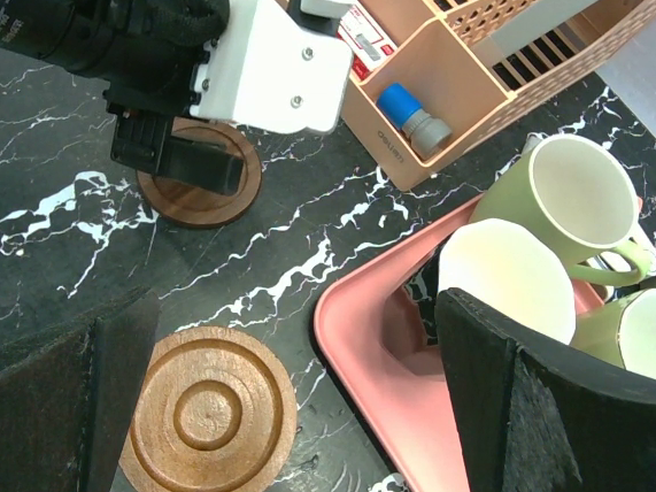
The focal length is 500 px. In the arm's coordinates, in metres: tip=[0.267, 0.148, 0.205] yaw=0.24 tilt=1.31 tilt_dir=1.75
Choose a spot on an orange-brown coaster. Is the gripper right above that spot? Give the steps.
Orange-brown coaster: pixel (213, 425)
Spot straight below the gripper: (236, 385)
Gap right in the picture ≈ -0.012 m
Gap up in the picture ≈ -0.024 m
Picture right, in the arm's axes = (cos(yaw), sin(yaw)) = (cos(0.24), sin(0.24)) = (0.971, 0.238)
Picture up, in the arm's axes = (-sin(yaw), cos(yaw)) = (-0.238, 0.971)
Move = gap right * picture right + gap up * picture up = -0.012 * (0.971, 0.238) + (-0.024) * (-0.238, 0.971) = (-0.006, -0.026) m
New position = tip + move = (0.267, 0.148) + (-0.006, -0.026) = (0.261, 0.122) m
Length of the move = sqrt((-0.006)^2 + (-0.026)^2) = 0.027 m
Lined up (within 0.02 m)? 0.027 >= 0.02, so no
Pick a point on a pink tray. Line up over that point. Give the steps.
Pink tray: pixel (368, 325)
Spot straight below the gripper: (236, 385)
Gap right in the picture ≈ 0.091 m
Gap up in the picture ≈ 0.044 m
Picture right, in the arm's axes = (cos(yaw), sin(yaw)) = (cos(0.24), sin(0.24)) = (0.971, 0.238)
Picture up, in the arm's axes = (-sin(yaw), cos(yaw)) = (-0.238, 0.971)
Move = gap right * picture right + gap up * picture up = 0.091 * (0.971, 0.238) + 0.044 * (-0.238, 0.971) = (0.078, 0.064) m
New position = tip + move = (0.267, 0.148) + (0.078, 0.064) = (0.345, 0.212) m
Length of the move = sqrt(0.078^2 + 0.064^2) = 0.101 m
Lined up already (within 0.02 m)? 0.101 >= 0.02, so no
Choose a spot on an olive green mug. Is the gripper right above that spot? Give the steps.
Olive green mug: pixel (564, 193)
Spot straight below the gripper: (236, 385)
Gap right in the picture ≈ 0.211 m
Gap up in the picture ≈ 0.123 m
Picture right, in the arm's axes = (cos(yaw), sin(yaw)) = (cos(0.24), sin(0.24)) = (0.971, 0.238)
Picture up, in the arm's axes = (-sin(yaw), cos(yaw)) = (-0.238, 0.971)
Move = gap right * picture right + gap up * picture up = 0.211 * (0.971, 0.238) + 0.123 * (-0.238, 0.971) = (0.176, 0.170) m
New position = tip + move = (0.267, 0.148) + (0.176, 0.170) = (0.443, 0.318) m
Length of the move = sqrt(0.176^2 + 0.170^2) = 0.245 m
Lined up (within 0.02 m)? 0.245 >= 0.02, so no
